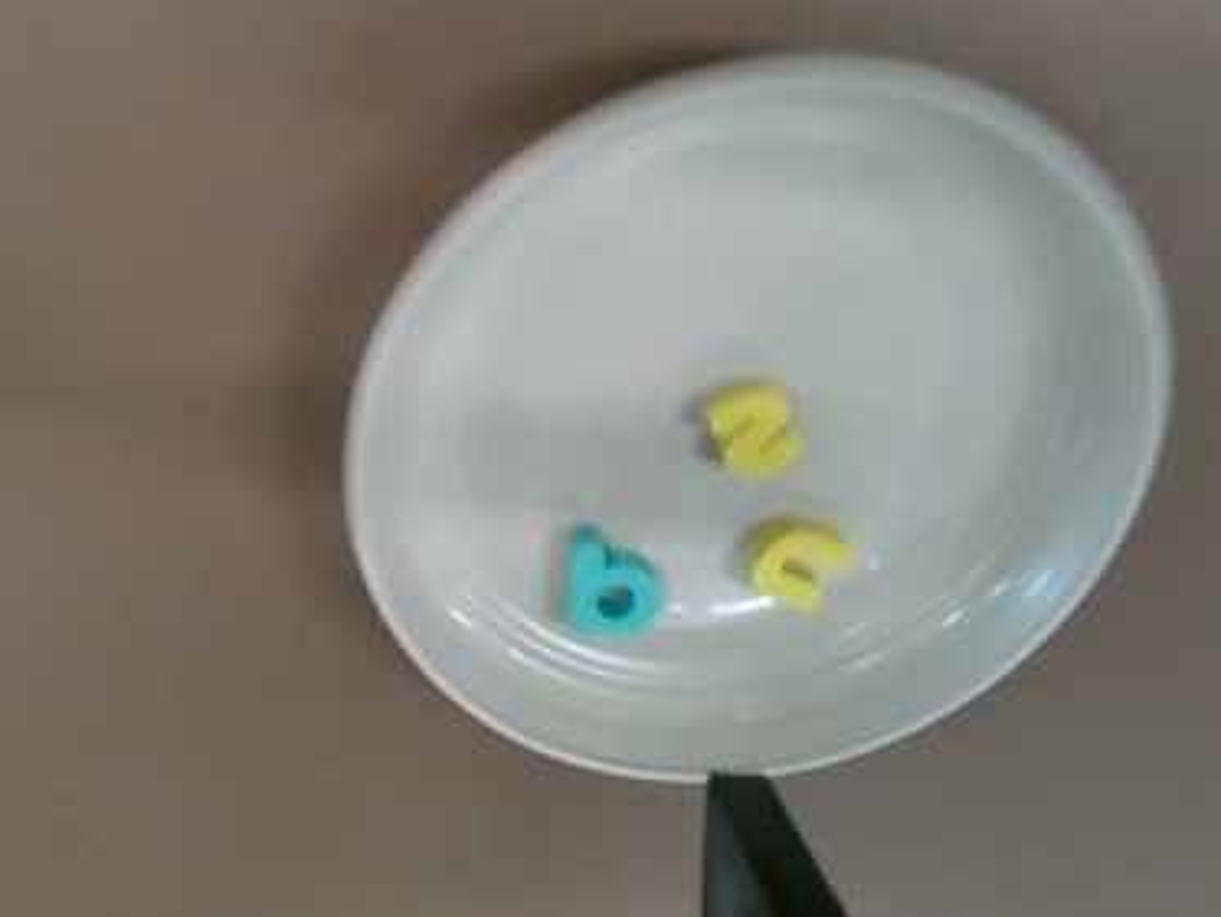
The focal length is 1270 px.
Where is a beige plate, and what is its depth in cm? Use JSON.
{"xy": [911, 299], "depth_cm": 30.9}
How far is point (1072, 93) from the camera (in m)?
0.30
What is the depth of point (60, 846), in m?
0.38
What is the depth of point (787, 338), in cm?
31.3
